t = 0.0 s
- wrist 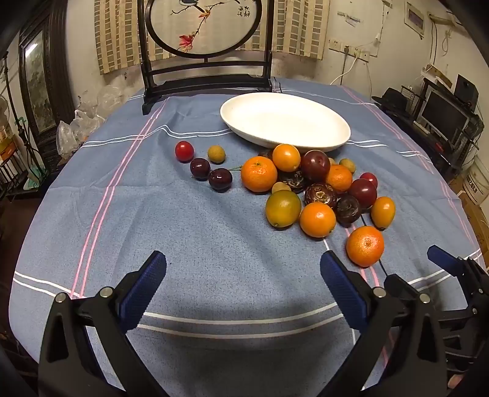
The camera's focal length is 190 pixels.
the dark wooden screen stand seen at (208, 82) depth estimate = 445 millimeters
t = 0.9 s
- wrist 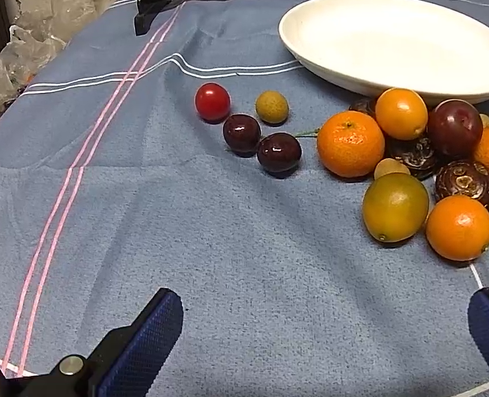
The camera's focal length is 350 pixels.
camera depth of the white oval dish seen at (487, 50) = 294 millimeters
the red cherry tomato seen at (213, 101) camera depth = 271 millimeters
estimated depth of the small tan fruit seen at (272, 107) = 262 millimeters
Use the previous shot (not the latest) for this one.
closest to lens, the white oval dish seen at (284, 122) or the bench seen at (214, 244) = the bench
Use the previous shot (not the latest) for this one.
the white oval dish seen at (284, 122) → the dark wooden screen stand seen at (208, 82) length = 263 millimeters
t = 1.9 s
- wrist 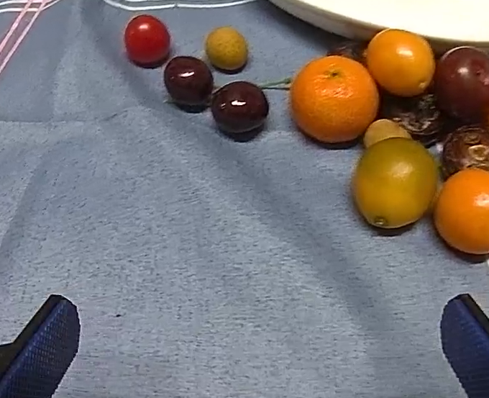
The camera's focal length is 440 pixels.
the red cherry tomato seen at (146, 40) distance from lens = 243 millimeters
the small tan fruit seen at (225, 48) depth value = 241 millimeters
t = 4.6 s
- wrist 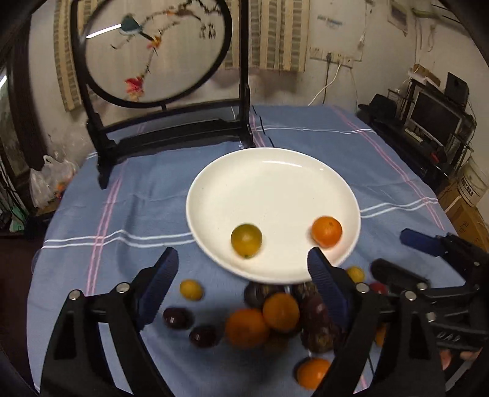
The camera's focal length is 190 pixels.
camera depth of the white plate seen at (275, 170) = 337 millimeters
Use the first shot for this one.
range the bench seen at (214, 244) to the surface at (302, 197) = 125 millimeters
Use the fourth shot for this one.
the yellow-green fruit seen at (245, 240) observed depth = 208 millimeters
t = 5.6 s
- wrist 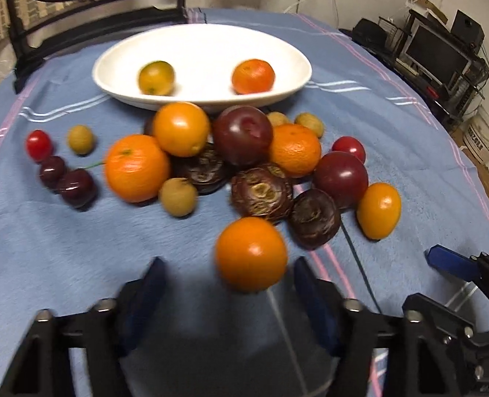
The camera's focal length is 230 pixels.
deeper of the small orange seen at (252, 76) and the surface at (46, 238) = the small orange seen at (252, 76)
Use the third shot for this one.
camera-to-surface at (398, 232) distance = 180 millimeters
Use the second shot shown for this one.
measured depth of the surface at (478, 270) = 163 millimeters
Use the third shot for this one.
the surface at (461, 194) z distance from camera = 165 millimeters
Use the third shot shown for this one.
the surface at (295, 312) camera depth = 160 millimeters
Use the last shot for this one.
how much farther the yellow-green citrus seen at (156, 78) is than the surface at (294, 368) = 71 millimeters
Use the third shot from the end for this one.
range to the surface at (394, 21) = 277 millimeters
